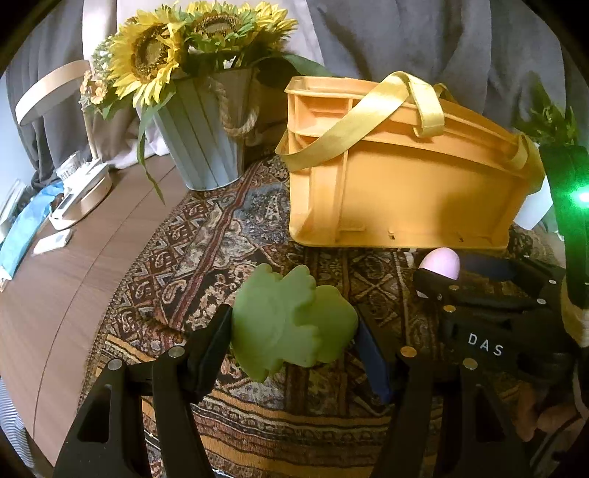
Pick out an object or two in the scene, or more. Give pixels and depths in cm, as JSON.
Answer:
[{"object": "whole yellow basket", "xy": [405, 184], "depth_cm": 16.9}]

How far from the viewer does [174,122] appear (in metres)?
0.207

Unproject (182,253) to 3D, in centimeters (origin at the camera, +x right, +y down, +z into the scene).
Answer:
(-11.5, 0.4, 21.8)

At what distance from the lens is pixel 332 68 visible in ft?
1.097

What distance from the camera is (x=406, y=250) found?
8.44 inches

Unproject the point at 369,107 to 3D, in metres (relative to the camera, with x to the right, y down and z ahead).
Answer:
(0.046, -0.086, 0.110)

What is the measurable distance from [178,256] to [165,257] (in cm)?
1.7

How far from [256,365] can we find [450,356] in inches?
6.18

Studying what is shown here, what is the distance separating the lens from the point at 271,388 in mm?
133

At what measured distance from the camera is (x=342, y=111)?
0.120m

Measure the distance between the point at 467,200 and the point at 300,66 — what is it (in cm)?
26.5

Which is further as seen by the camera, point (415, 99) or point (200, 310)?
point (200, 310)

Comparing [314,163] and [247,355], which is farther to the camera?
[314,163]

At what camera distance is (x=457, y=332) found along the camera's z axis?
8.8 centimetres

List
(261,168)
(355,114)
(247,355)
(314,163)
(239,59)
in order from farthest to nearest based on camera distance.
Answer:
1. (261,168)
2. (239,59)
3. (314,163)
4. (355,114)
5. (247,355)

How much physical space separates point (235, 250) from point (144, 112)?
6.47 inches

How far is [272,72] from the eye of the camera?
0.847ft

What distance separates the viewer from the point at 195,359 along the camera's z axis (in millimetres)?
67
